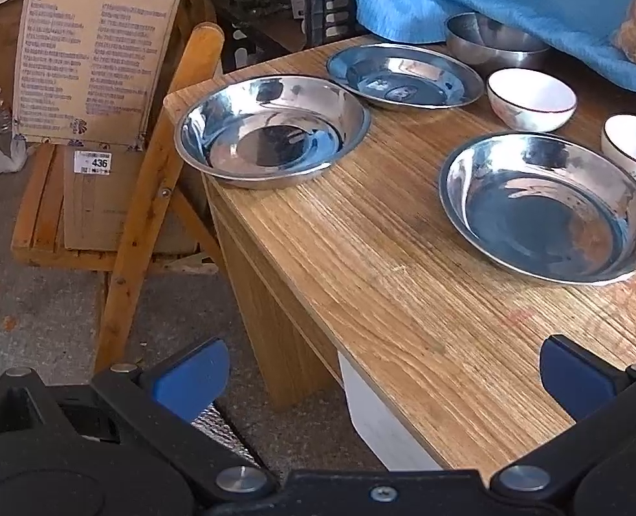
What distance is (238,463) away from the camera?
0.220ft

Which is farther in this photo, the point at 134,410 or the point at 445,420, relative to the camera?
the point at 445,420

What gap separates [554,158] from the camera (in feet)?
1.178

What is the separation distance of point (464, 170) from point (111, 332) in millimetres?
783

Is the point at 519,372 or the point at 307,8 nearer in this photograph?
the point at 519,372

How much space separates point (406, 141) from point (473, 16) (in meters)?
0.236

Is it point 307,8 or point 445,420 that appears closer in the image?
point 445,420

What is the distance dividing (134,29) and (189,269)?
454 millimetres

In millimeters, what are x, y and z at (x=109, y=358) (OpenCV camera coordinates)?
(-446, 216, 947)

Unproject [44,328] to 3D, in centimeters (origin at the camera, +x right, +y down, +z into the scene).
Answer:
(-78.4, 21.1, 121.7)

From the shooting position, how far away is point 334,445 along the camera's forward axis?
95.2 centimetres

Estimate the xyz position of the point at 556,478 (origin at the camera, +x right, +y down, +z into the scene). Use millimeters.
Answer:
(32, 32, 57)

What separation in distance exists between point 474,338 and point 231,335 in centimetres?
93.9

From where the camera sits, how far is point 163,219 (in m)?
0.780

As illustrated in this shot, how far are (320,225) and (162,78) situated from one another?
429mm

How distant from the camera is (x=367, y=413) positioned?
0.324 metres

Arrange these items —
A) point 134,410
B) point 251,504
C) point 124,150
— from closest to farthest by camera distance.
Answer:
point 251,504 → point 134,410 → point 124,150

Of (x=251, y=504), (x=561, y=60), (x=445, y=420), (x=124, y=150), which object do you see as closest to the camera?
(x=251, y=504)

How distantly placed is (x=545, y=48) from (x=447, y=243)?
28.4 centimetres

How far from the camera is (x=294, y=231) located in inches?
13.65

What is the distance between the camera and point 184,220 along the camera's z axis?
2.539 feet

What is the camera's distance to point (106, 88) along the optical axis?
57.9 centimetres

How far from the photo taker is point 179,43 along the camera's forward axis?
23.78 inches
